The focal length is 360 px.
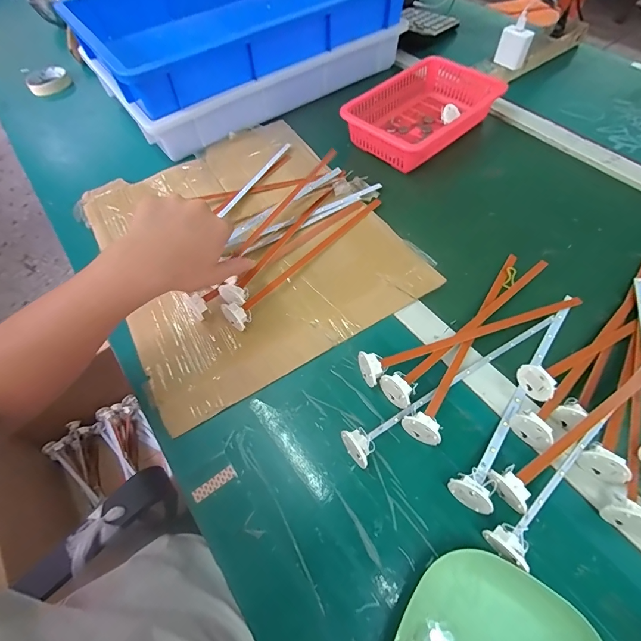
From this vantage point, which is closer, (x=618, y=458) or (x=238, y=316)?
(x=618, y=458)

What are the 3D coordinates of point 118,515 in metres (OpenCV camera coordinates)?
(-0.287, 0.278, 0.508)

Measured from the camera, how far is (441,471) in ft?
1.158

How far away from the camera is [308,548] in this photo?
0.327m

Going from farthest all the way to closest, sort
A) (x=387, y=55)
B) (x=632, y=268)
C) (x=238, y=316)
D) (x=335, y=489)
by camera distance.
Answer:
(x=387, y=55), (x=632, y=268), (x=238, y=316), (x=335, y=489)

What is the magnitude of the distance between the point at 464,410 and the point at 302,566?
218 mm

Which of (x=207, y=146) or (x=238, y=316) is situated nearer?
(x=238, y=316)

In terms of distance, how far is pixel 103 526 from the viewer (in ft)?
1.628

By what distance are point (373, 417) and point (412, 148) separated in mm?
416

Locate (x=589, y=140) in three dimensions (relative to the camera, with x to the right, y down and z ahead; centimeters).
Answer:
(46.2, -30.9, 61.3)

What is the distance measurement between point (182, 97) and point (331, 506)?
628mm

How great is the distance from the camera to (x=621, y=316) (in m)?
0.423

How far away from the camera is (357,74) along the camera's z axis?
724mm

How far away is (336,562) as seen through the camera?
1.054 feet

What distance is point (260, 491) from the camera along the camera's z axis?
35.4 centimetres

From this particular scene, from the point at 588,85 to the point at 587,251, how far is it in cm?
46.7

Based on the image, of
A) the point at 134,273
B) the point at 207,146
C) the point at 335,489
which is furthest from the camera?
the point at 207,146

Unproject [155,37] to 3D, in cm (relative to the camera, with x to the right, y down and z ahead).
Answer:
(-35.6, -61.0, 76.9)

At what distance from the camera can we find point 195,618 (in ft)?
1.288

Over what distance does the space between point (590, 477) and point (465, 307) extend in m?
0.214

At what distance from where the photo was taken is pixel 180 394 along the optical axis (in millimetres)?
410

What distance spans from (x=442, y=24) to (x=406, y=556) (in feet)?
3.395

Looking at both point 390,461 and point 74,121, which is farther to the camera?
point 74,121
